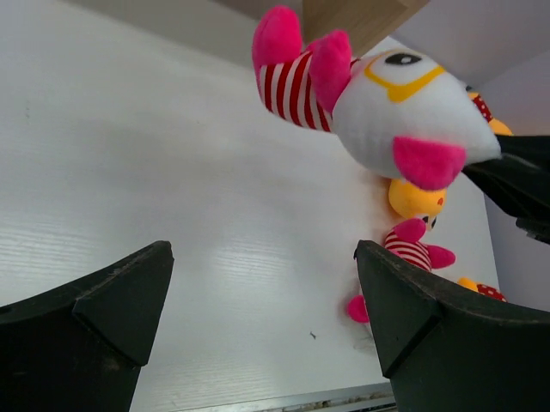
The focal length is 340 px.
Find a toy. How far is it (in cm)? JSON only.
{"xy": [406, 119], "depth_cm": 17.6}
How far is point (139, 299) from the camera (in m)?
0.116
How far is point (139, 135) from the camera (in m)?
0.392
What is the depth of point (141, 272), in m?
0.118
